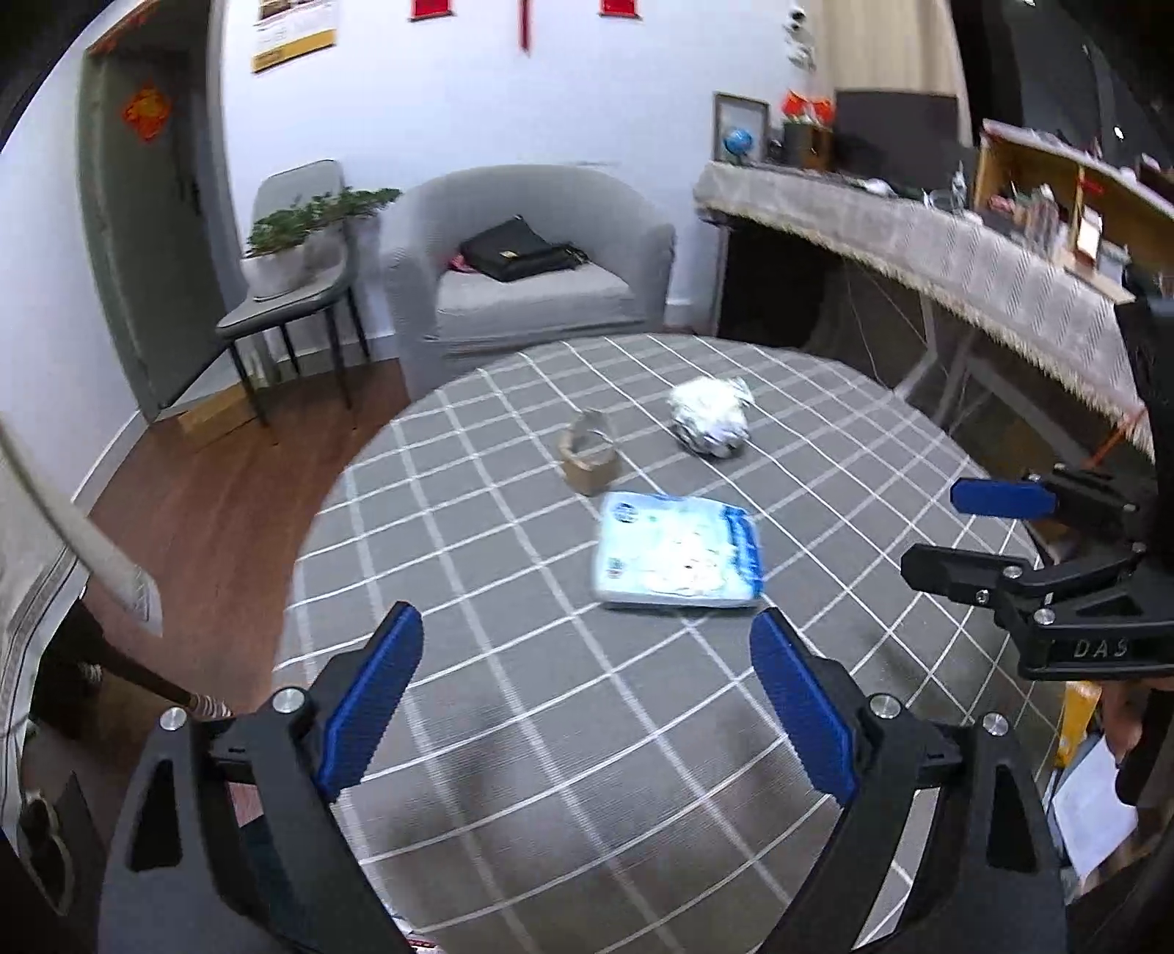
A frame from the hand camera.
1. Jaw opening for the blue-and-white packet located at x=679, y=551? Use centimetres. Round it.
Around 8 cm, I'd say.
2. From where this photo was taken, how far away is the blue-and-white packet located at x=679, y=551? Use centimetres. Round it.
Roughly 20 cm from the viewpoint.
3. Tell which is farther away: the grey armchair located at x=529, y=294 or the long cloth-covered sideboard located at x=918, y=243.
Probably the grey armchair.
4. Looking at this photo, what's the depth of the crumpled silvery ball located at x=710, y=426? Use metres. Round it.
The camera is 0.26 m from the crumpled silvery ball located at x=710, y=426.
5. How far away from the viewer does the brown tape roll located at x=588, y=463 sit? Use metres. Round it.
Approximately 0.24 m.
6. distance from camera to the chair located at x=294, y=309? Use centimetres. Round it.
96 cm from the camera.
